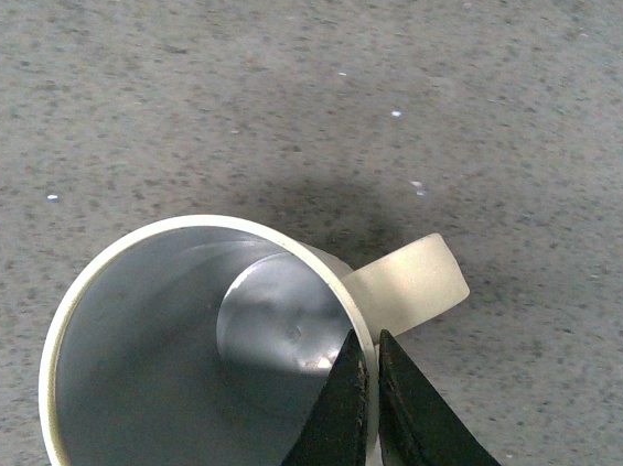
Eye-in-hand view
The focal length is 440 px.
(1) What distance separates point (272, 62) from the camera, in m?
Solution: Roughly 0.214 m from the viewpoint.
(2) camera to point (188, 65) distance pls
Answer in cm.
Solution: About 21.4 cm from the camera.
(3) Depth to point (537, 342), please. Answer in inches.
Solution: About 7.9 in.
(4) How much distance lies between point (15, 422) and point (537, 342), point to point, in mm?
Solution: Best guess: 244 mm.
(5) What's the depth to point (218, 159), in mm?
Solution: Roughly 210 mm.
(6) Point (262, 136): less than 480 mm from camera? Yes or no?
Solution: yes
